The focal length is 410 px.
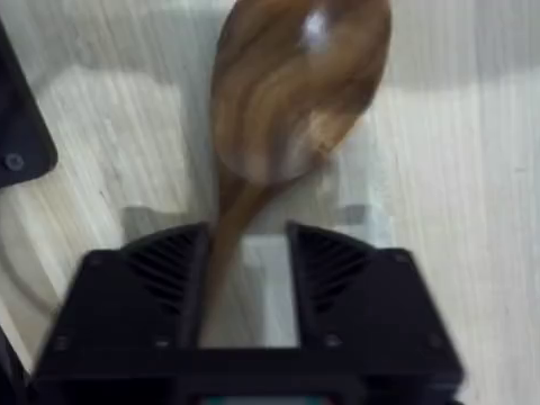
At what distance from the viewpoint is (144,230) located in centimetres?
20.4

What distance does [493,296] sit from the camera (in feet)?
0.760

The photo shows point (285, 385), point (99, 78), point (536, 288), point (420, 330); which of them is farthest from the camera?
point (536, 288)

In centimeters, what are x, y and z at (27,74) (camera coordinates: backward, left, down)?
(-17.4, 10.7, -5.6)

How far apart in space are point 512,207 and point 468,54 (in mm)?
80

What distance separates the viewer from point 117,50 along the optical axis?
0.568 feet

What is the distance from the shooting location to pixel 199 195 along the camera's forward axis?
20.0 cm

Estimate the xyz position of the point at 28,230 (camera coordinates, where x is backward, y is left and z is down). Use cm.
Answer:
(-20.0, 12.1, 1.4)

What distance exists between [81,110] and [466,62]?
17.3 cm

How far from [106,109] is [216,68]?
57 millimetres

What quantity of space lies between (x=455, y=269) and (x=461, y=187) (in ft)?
0.151

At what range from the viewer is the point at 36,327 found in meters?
0.220

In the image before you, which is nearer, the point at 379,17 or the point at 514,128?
the point at 379,17

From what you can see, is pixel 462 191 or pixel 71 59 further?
pixel 462 191

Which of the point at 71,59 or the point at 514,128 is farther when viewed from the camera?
the point at 514,128

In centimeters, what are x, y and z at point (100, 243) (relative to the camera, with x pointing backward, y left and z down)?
(-20.5, 8.6, 2.1)

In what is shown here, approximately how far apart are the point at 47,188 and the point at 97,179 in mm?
25

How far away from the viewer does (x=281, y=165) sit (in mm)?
178

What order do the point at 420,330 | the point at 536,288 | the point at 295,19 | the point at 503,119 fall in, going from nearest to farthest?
the point at 420,330 < the point at 295,19 < the point at 503,119 < the point at 536,288

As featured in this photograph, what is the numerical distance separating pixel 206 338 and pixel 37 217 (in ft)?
0.361

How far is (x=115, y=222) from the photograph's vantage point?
0.661 ft

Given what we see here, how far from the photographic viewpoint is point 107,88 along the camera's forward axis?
178 mm

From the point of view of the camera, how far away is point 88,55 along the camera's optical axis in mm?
173
